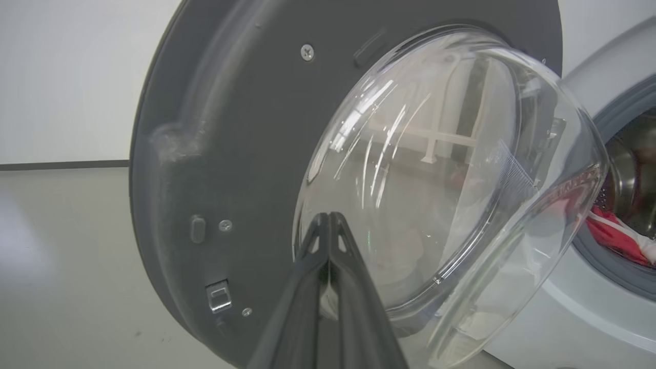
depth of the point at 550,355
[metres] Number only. 0.447
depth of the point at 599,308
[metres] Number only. 0.388
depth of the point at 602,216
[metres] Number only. 0.406
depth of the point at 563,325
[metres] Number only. 0.421
